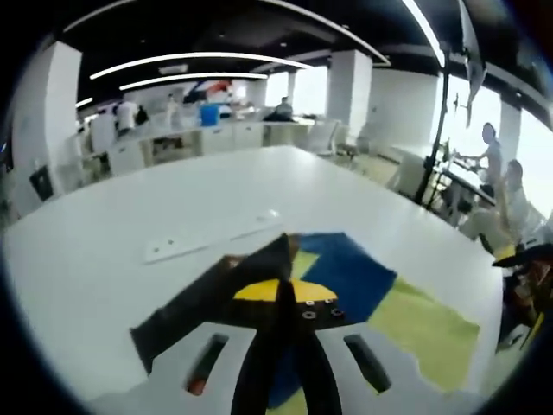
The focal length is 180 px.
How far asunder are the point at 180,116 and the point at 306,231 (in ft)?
6.905

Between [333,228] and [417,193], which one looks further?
[417,193]

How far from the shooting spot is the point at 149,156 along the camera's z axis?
2.157 metres

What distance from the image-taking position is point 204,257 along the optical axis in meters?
0.284

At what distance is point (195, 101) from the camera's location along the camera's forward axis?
4.596 metres

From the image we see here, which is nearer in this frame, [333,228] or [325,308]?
[325,308]

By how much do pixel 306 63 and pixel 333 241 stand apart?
5.950 meters

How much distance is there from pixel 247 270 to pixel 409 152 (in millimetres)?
2088

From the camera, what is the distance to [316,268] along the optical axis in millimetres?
278

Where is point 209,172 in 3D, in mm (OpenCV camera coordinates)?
(-264, -111, 610)

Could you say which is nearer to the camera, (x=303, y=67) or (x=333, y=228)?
(x=333, y=228)

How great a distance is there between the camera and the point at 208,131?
6.104 feet

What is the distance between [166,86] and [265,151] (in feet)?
19.888

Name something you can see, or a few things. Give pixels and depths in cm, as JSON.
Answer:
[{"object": "thin white strip", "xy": [206, 241], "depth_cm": 31.7}]

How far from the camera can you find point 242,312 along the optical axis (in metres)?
0.074

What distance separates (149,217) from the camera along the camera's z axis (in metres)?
0.359

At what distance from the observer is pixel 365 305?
0.699 feet

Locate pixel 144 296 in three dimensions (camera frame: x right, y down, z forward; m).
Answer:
(-0.210, 0.140, 0.191)
